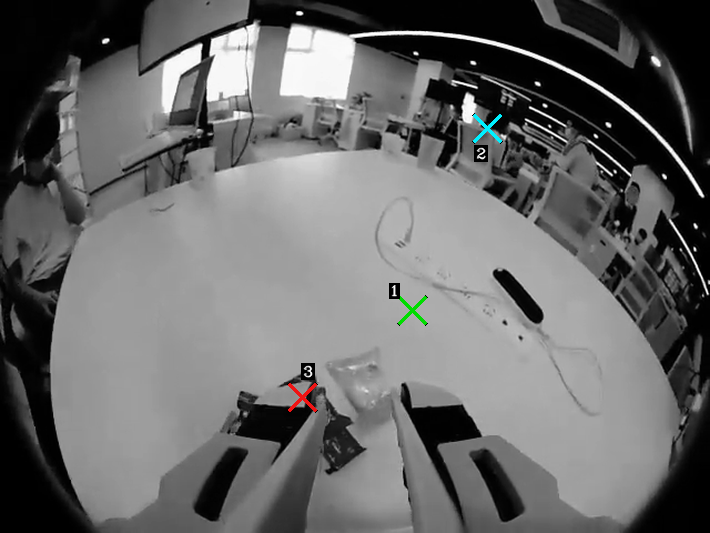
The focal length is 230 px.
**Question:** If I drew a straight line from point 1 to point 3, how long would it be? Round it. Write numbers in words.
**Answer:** twenty centimetres

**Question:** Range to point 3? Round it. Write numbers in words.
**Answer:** eight centimetres

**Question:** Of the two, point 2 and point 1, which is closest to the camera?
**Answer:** point 1

